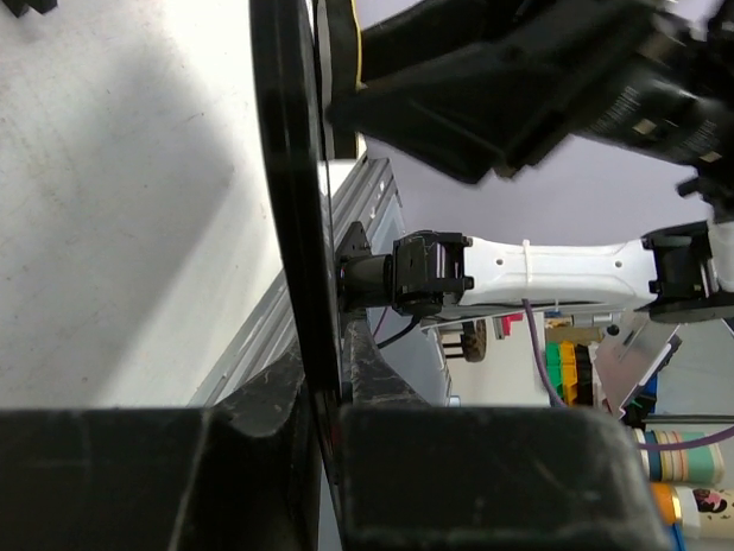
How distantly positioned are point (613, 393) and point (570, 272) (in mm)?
517

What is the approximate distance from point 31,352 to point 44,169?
0.306 feet

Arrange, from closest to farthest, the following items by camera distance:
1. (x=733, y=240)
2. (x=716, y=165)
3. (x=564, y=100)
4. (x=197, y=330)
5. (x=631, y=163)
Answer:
(x=564, y=100) < (x=716, y=165) < (x=197, y=330) < (x=733, y=240) < (x=631, y=163)

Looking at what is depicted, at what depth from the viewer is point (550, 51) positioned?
0.572 ft

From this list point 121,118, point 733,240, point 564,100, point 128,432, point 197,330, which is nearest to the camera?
point 128,432

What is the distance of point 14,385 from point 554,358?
305.1 centimetres

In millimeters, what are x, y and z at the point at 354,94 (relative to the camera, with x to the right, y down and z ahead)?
(-5, -78, 201)

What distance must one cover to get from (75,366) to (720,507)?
2700 mm

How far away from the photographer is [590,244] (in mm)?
773

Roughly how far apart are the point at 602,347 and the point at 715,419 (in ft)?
6.91

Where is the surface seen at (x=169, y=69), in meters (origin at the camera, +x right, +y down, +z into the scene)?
(-0.140, -0.146, 0.326)

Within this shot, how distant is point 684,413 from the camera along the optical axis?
266.7cm

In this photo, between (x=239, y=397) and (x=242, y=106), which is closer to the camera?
(x=239, y=397)

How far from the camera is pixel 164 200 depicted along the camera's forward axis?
0.31 m

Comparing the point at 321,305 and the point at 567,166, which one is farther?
the point at 567,166

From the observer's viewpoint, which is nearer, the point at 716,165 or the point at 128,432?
the point at 128,432

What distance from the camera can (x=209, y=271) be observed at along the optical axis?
34.8 cm

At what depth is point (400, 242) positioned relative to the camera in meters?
0.52

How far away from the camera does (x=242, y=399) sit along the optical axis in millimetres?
83

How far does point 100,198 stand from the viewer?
10.41 inches

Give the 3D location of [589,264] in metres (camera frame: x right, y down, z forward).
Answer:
(0.228, -0.011, 0.480)

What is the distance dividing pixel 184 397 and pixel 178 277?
8.2cm

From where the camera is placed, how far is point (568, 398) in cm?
287.0
